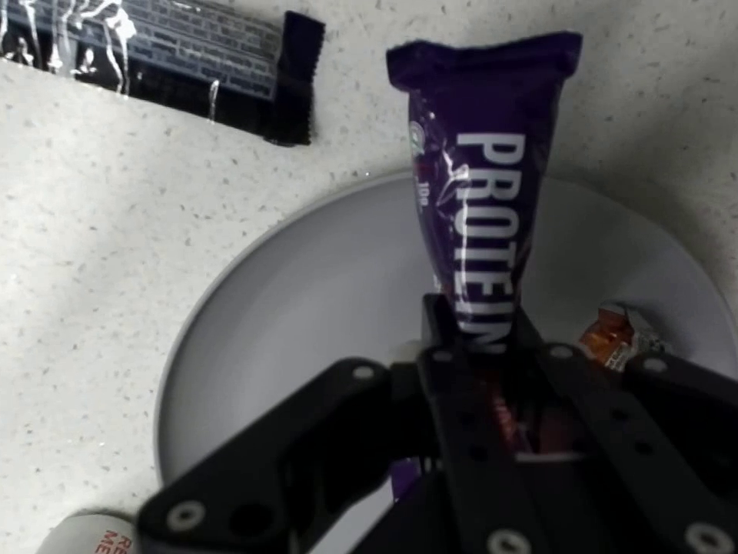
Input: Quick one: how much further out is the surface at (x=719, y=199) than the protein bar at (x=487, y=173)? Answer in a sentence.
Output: In this image, the surface at (x=719, y=199) is behind the protein bar at (x=487, y=173) by roughly 107 millimetres.
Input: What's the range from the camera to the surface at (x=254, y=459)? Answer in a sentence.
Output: Relative to the camera, the surface at (x=254, y=459) sits at a depth of 94 millimetres.
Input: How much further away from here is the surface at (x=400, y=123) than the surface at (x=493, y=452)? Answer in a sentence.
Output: The range offset of the surface at (x=400, y=123) beyond the surface at (x=493, y=452) is 129 millimetres.
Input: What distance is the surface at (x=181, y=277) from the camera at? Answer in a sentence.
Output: The distance from the camera to the surface at (x=181, y=277) is 235 millimetres.
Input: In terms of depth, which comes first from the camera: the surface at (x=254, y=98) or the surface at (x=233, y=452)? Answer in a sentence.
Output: The surface at (x=254, y=98) and the surface at (x=233, y=452) differ in depth, and the closer of them is the surface at (x=233, y=452).
